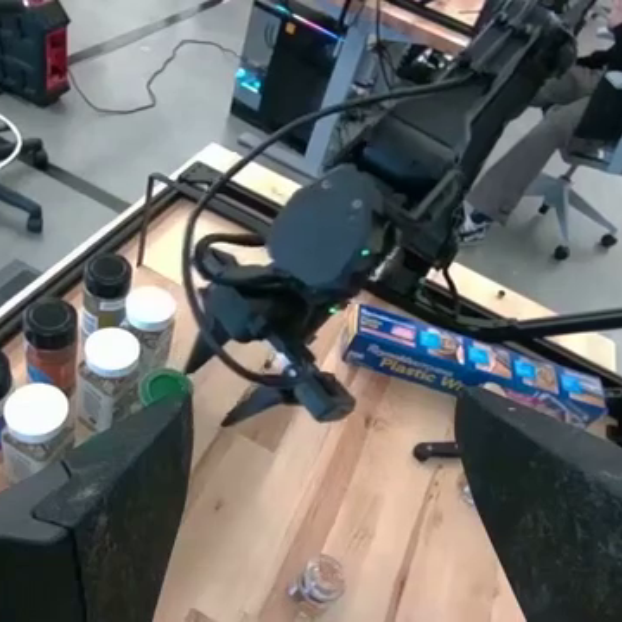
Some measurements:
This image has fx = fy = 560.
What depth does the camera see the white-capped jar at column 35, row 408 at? 41.0cm, roughly.
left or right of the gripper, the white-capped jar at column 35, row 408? Going by the photo, left.
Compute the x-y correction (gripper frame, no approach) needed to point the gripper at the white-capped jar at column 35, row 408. Move 18.2cm to the left and 14.9cm down.
